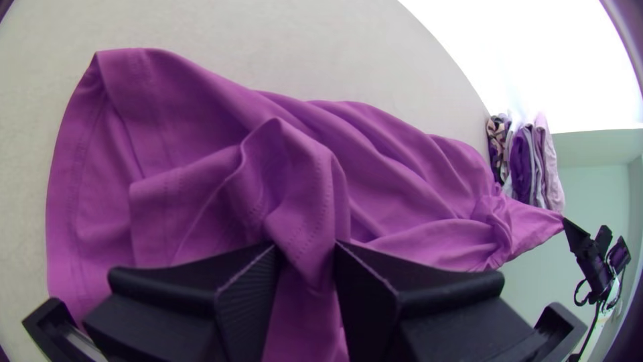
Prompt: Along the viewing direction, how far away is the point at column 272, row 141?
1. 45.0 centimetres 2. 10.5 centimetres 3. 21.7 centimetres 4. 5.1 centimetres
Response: 2

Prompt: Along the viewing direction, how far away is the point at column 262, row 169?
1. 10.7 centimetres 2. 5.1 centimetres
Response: 1

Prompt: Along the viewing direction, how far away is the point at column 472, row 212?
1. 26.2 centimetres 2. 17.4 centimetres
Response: 1

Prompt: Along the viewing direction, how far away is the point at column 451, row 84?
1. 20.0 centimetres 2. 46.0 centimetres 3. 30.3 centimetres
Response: 3

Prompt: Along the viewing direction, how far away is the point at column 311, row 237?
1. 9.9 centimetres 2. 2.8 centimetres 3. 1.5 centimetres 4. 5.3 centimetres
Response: 1

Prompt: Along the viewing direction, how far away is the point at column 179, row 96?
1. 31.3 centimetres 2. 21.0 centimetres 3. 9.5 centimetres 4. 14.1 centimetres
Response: 3

